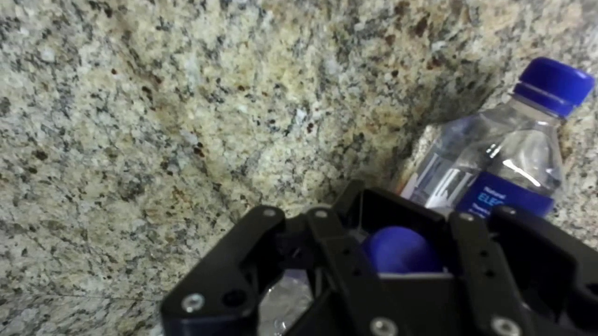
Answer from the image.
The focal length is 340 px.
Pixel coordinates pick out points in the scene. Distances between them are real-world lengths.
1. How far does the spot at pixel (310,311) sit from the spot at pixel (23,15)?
Approx. 0.226 m.
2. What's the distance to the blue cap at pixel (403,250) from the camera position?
Approx. 0.115 m.
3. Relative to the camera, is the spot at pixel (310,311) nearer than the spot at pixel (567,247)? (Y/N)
Y.
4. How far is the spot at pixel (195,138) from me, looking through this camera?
Approx. 0.226 m.
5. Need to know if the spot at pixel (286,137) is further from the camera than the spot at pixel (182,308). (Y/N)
Y.
